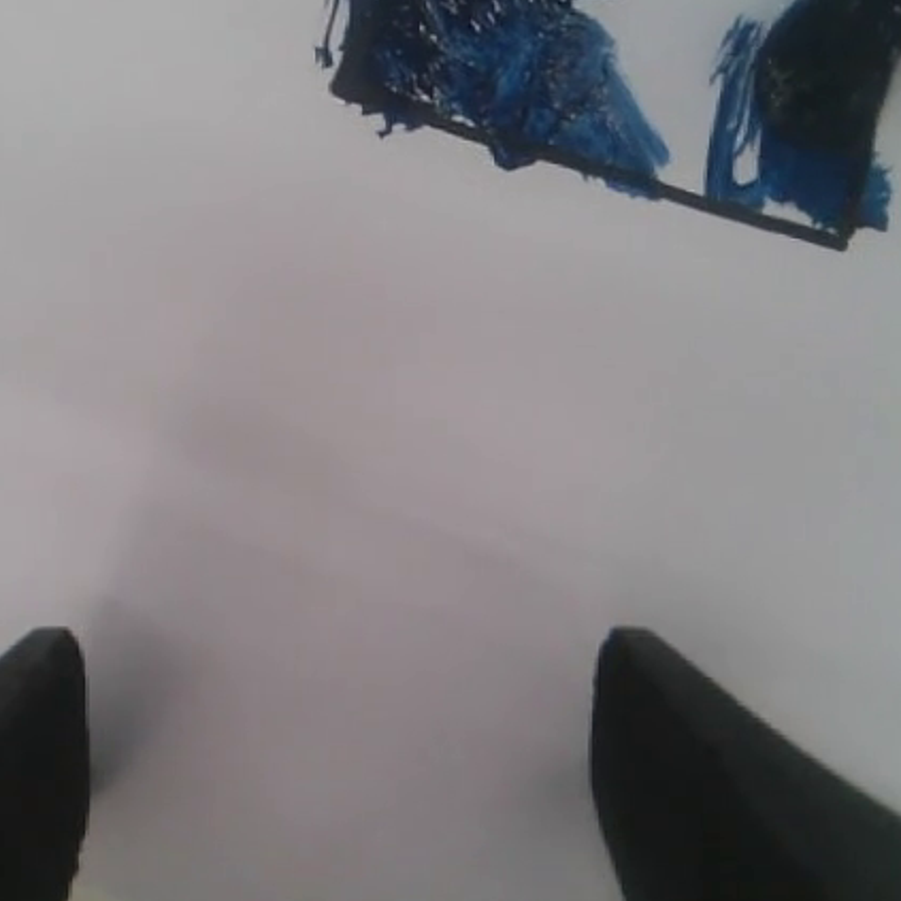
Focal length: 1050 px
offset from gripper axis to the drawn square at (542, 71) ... right 0.03 m, up 0.07 m
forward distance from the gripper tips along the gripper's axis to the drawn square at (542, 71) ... 0.07 m
